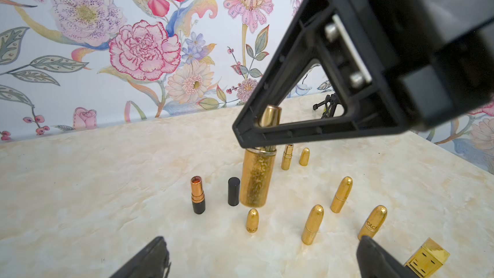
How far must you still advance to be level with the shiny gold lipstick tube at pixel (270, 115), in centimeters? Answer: Something like 3.9 centimeters.
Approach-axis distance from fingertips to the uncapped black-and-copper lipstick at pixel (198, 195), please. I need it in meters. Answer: 0.166 meters ahead.
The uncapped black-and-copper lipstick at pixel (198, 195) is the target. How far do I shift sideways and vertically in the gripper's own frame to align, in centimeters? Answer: The alignment correction needed for the uncapped black-and-copper lipstick at pixel (198, 195) in gripper coordinates is 10.0 centimeters to the left and 12.1 centimeters down.
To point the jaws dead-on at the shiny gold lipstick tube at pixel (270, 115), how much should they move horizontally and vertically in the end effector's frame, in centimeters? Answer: In the tool frame, pointing the fingers straight at the shiny gold lipstick tube at pixel (270, 115) calls for a shift of 0.4 centimeters to the right and 4.9 centimeters up.
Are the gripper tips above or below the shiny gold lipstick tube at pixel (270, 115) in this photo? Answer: In the photo, the gripper tips are below the shiny gold lipstick tube at pixel (270, 115).
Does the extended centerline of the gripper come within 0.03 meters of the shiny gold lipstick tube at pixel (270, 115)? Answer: nope
